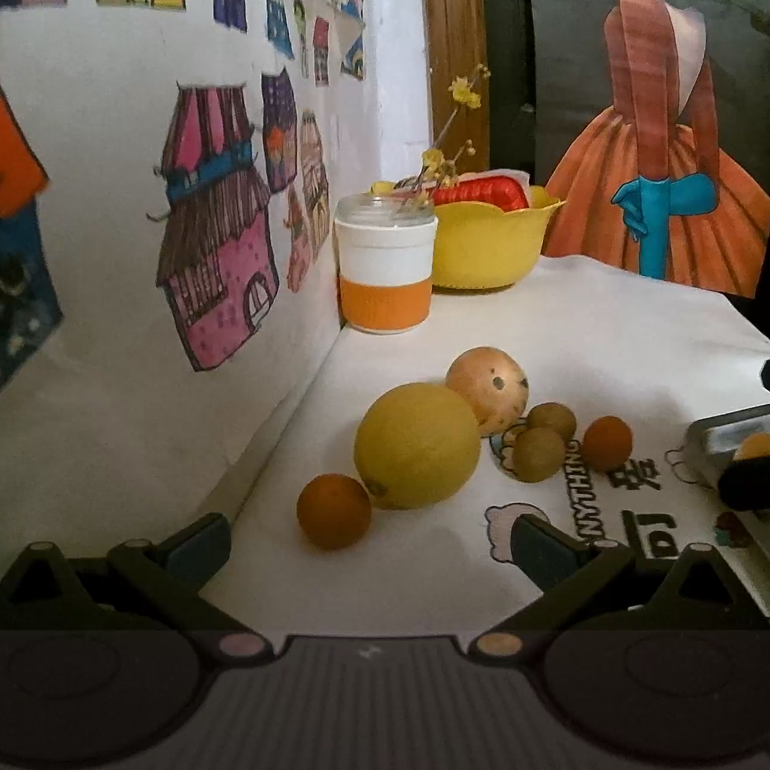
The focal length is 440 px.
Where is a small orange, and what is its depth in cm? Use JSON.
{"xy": [333, 519], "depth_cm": 18.1}
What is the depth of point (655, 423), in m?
0.254
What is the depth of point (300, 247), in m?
0.231
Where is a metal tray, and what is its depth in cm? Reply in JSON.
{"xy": [746, 424], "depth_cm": 22.5}
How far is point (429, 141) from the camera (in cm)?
51.2
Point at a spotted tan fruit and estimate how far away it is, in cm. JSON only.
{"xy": [488, 388], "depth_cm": 23.1}
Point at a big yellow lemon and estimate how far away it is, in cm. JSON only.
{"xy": [417, 453], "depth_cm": 18.5}
